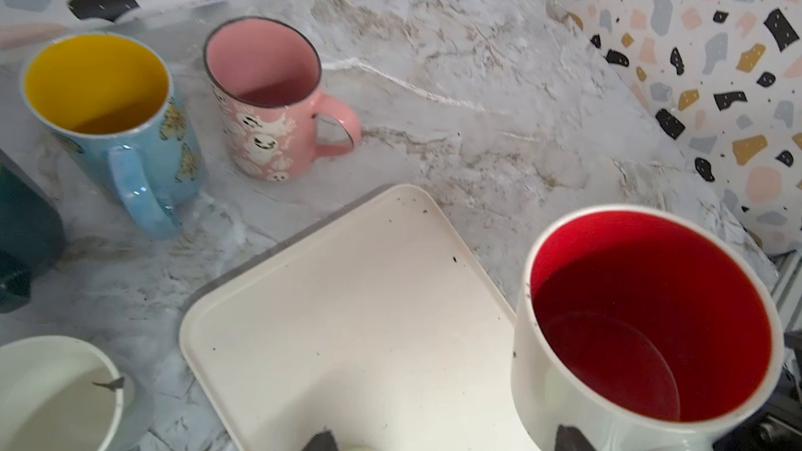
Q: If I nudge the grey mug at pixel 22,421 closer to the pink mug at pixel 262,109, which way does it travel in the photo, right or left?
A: right
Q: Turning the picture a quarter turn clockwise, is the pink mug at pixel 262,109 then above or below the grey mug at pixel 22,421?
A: below
